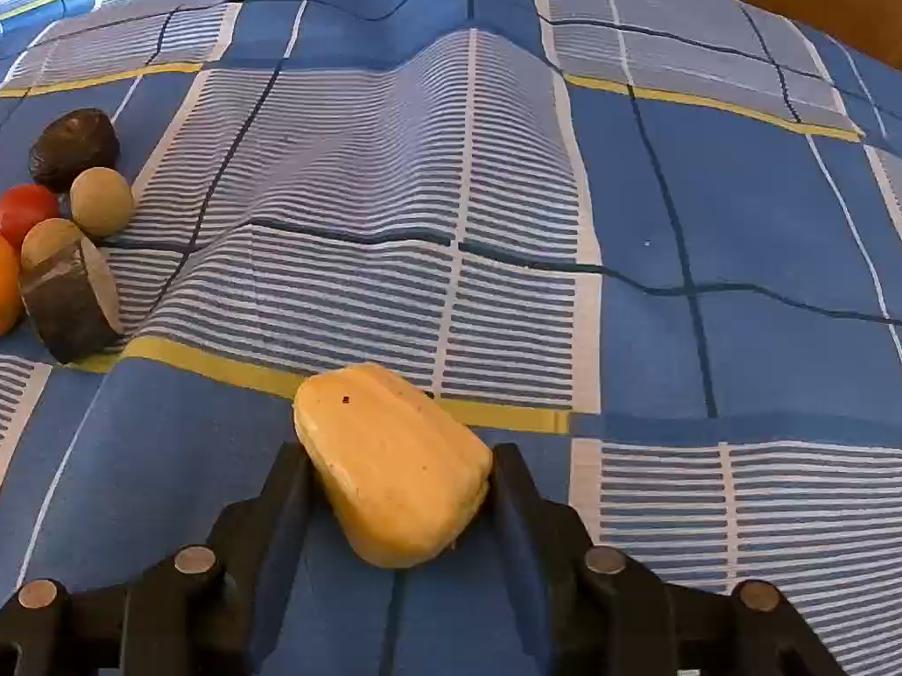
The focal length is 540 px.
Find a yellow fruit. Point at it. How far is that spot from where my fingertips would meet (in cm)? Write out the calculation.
Where the fingertips would meet: at (403, 462), depth ≈ 12.9 cm
Yellow fruit: at (401, 471), depth ≈ 10.7 cm
Ahead = object depth - fingertip depth = 10.7 - 12.9 = -2.2 cm
Right of the fingertips ≈ 0.0 cm
Down from the fingertips ≈ -0.4 cm
Total distance = sqrt(ahead^2 + right^2 + down^2) = sqrt((-2.2)^2 + 0.0^2 + (-0.4)^2) = 2.2 cm
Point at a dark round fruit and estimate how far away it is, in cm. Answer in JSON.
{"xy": [81, 139], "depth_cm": 18.6}
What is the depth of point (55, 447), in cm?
13.2
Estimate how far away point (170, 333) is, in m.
0.149
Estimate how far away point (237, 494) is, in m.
0.123
